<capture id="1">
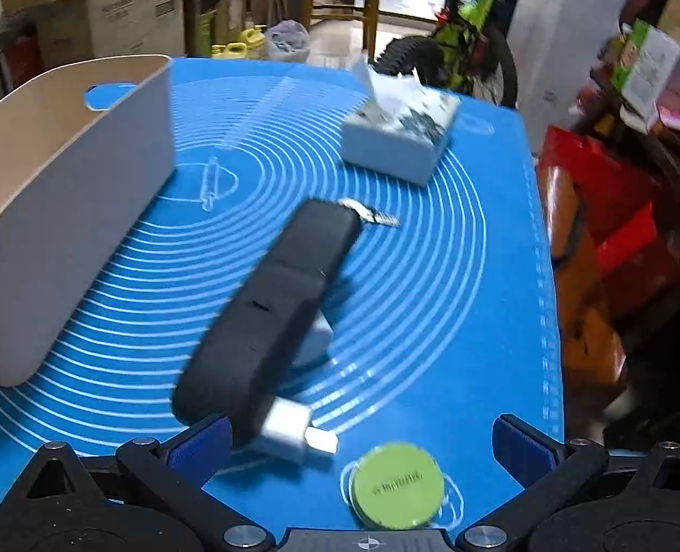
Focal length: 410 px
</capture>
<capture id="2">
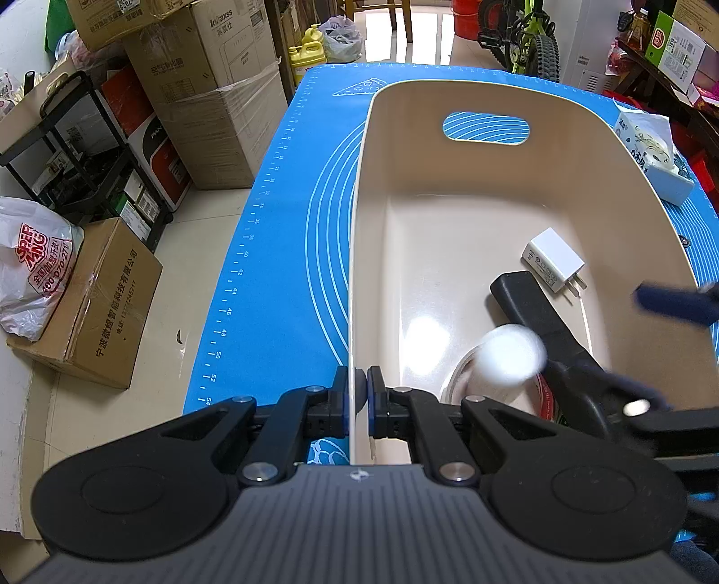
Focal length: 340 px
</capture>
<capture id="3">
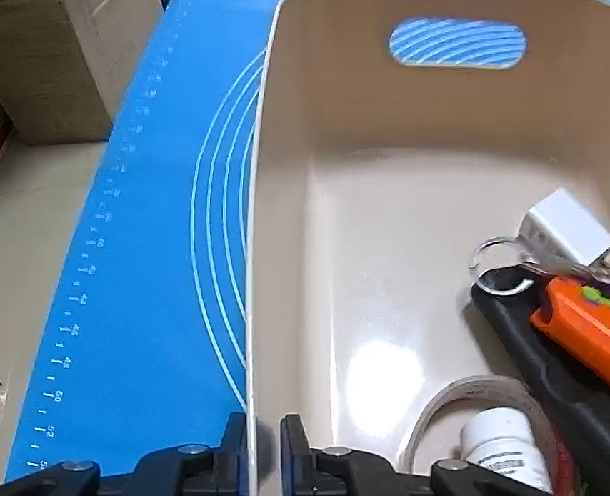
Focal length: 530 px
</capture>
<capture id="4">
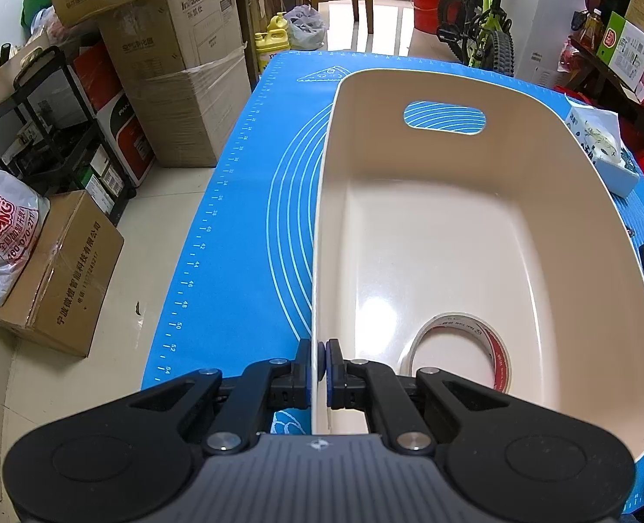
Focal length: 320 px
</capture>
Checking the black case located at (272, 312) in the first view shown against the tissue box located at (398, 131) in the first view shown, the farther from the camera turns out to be the tissue box.
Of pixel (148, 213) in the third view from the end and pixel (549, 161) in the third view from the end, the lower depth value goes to pixel (549, 161) in the third view from the end.
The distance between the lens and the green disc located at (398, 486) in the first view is 7 in.
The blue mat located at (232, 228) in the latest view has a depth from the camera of 11 in.
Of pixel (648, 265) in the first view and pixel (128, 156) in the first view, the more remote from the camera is pixel (648, 265) in the first view.
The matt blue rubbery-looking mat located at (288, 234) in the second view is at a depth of 12 in.
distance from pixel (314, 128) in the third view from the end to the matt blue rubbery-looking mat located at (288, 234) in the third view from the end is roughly 7 in
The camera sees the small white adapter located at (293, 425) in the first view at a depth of 7 in.
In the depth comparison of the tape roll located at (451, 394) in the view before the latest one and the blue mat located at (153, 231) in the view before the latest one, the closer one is the tape roll.
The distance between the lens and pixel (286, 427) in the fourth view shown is 8 in.
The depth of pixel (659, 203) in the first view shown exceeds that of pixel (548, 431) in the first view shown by 17 in.
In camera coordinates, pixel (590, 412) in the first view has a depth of 23 in.
